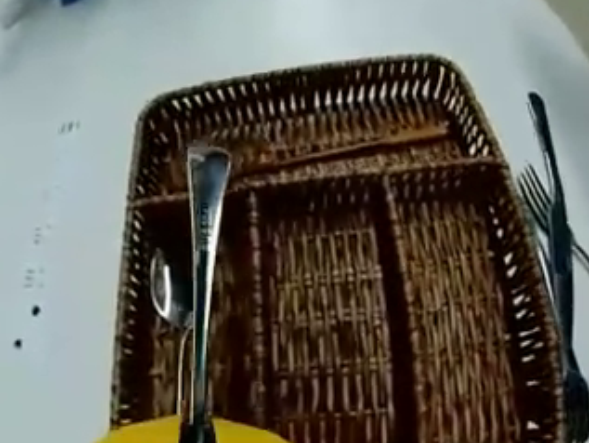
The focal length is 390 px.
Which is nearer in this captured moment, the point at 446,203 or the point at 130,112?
the point at 446,203

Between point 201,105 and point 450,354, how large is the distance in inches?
9.95

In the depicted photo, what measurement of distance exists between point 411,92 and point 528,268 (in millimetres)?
168

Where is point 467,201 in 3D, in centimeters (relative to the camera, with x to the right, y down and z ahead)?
(12.6, -1.4, 26.5)

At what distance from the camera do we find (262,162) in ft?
0.97

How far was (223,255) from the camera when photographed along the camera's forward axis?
25.9 cm

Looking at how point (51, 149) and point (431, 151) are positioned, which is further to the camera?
point (51, 149)

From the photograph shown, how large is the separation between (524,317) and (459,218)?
3.25 inches

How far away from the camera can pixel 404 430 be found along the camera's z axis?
20.6cm

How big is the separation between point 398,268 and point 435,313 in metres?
0.05

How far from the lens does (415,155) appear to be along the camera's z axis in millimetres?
288

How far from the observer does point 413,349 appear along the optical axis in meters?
0.19

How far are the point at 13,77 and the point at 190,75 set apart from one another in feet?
0.98

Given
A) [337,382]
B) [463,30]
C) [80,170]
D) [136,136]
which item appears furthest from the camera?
[463,30]

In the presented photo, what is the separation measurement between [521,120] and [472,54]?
0.09m

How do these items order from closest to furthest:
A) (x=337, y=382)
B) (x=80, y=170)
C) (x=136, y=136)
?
(x=337, y=382) < (x=136, y=136) < (x=80, y=170)

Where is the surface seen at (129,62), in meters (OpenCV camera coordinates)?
(-0.178, -0.182, 0.388)

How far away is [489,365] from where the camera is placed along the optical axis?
218 millimetres

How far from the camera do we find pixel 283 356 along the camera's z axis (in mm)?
232

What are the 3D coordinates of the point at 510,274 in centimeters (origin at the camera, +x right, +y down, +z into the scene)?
(14.8, 3.4, 23.5)

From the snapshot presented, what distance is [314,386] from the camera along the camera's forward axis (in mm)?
223

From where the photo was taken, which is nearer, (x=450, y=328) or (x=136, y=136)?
(x=450, y=328)

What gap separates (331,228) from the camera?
266mm
